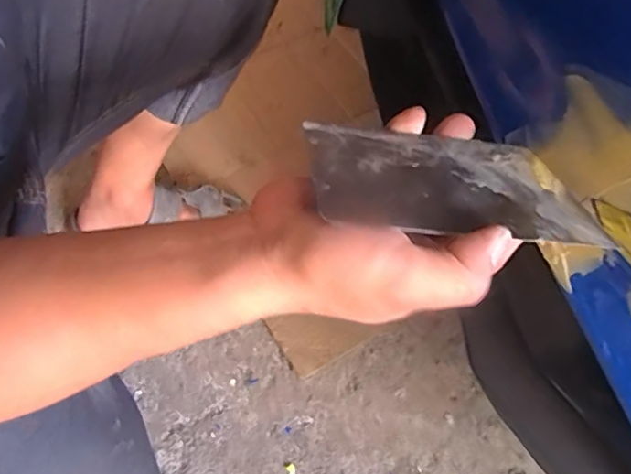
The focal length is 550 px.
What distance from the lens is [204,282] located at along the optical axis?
23.4 centimetres

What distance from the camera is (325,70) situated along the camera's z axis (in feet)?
3.233

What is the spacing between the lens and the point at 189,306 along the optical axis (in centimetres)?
23.3

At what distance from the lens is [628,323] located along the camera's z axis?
1.092 feet

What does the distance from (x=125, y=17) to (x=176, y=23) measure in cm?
4.1

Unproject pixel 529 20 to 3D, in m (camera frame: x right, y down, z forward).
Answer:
(0.123, -0.126, 0.357)

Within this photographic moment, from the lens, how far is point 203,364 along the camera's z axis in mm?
696

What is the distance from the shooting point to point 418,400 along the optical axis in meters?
0.716

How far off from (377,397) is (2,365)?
0.541 metres

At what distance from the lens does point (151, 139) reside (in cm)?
60.3

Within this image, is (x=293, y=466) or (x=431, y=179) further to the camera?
(x=293, y=466)

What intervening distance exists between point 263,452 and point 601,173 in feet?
1.644

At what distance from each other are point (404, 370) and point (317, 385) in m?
0.122

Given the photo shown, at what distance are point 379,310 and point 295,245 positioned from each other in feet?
0.145

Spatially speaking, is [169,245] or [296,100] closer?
[169,245]

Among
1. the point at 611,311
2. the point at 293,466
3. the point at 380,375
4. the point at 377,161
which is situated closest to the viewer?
the point at 377,161

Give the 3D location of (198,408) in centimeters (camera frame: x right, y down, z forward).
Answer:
(-14.9, 21.9, 66.5)

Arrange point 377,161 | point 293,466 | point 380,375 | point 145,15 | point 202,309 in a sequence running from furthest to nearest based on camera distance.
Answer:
point 380,375
point 293,466
point 145,15
point 377,161
point 202,309

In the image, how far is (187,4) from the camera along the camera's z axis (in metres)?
0.458

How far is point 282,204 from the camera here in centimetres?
25.4

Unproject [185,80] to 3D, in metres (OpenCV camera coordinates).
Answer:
(-0.120, -0.140, 0.500)

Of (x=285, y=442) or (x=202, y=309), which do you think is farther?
(x=285, y=442)

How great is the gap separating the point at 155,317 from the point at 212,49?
32.5 cm
